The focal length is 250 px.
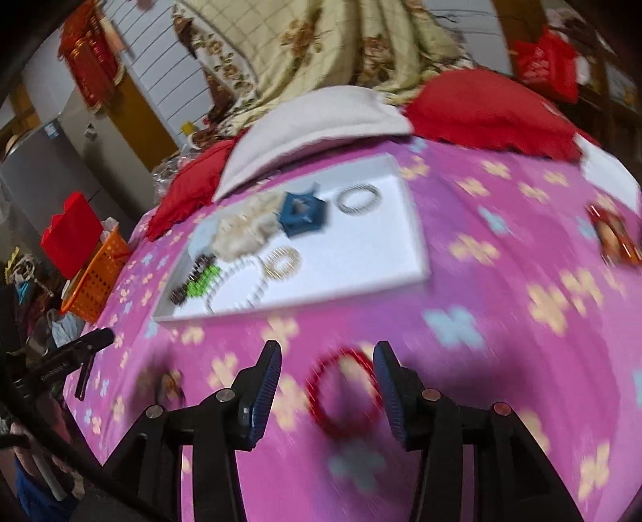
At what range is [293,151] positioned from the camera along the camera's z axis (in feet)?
1.346

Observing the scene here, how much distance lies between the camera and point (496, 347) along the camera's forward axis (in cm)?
13.8

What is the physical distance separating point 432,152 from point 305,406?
0.363 m

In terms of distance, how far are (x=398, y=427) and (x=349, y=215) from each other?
253 millimetres

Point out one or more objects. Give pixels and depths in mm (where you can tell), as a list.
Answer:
- pink flowered bedspread (501, 321): 147 mm
- red beaded bracelet (343, 395)

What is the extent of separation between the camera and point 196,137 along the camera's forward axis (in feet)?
2.748

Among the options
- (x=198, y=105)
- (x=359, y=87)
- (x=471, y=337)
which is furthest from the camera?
(x=198, y=105)

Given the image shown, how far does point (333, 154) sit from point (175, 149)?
3.989ft

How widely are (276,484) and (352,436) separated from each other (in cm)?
7.1

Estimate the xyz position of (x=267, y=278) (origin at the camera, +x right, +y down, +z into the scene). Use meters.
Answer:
(-0.063, -0.008, 0.274)

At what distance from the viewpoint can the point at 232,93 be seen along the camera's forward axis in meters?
0.770

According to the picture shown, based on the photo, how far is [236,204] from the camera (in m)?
0.369

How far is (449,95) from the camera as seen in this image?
0.983 feet

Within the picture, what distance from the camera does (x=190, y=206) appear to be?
0.547 meters

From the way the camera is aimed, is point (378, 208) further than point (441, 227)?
Yes

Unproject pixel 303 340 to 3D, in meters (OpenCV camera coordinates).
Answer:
(-0.017, 0.047, 0.208)

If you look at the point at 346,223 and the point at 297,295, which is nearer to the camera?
the point at 297,295

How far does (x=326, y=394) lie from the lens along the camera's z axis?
17.1cm
